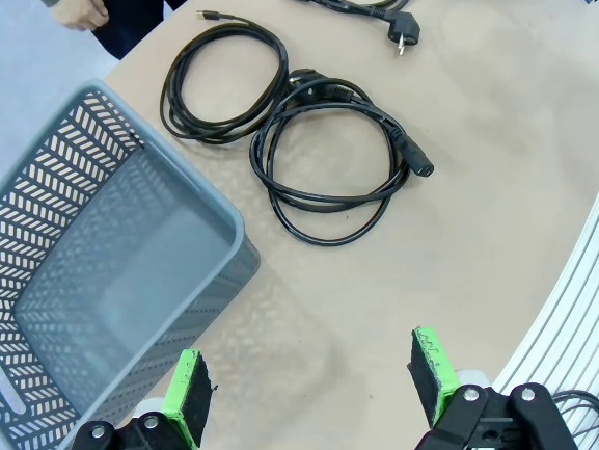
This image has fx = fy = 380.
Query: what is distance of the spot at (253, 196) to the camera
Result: 37.9 centimeters
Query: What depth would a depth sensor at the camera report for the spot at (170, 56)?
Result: 43.0 centimeters
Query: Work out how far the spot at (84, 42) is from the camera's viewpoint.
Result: 139.7 centimeters
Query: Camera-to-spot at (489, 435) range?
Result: 8.3 centimeters
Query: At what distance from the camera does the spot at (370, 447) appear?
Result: 31.5 centimeters
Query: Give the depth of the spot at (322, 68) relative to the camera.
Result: 40.8 centimeters
